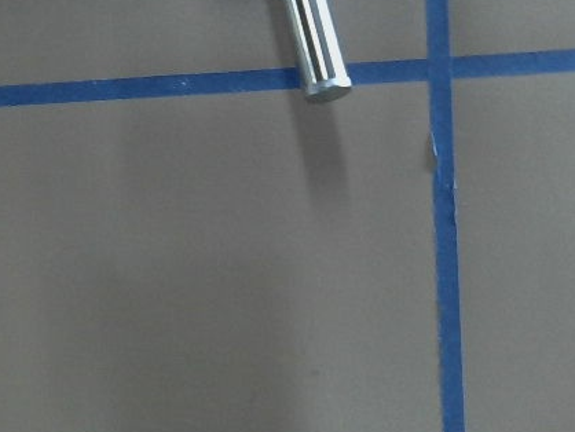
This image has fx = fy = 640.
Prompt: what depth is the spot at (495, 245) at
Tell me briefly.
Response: Depth: 11.7 in.

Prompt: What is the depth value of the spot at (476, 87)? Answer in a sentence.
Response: I'd estimate 11.6 in.

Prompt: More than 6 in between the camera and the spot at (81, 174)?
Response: yes

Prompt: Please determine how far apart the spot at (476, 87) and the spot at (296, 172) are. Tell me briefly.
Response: Estimated: 3.6 in.

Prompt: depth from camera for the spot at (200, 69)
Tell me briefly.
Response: Roughly 11.8 in.

